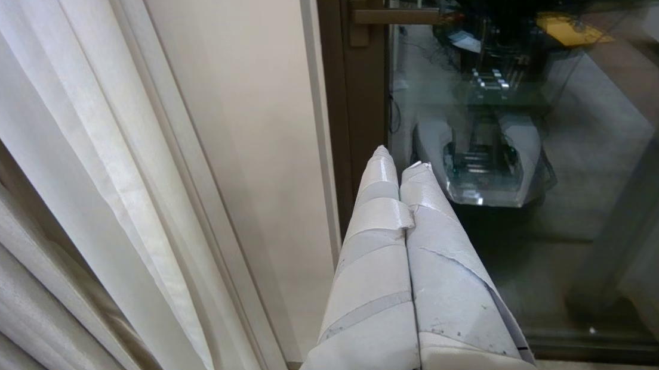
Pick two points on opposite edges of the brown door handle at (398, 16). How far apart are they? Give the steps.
Actual span ≈ 12.6 cm
Edge pixels: (350, 16), (439, 16)
Span in pixels = 439 - 350 = 89 px
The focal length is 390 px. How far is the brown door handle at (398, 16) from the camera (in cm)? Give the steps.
Depth = focal length * actual span / span in pixels = 390 * 12.6 / 89 = 55.2 cm
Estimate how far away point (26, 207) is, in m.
0.49
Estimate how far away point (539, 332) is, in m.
1.15
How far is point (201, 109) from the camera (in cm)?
57.9
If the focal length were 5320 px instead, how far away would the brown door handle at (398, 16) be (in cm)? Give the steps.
Depth = focal length * actual span / span in pixels = 5320 * 12.6 / 89 = 753.2 cm
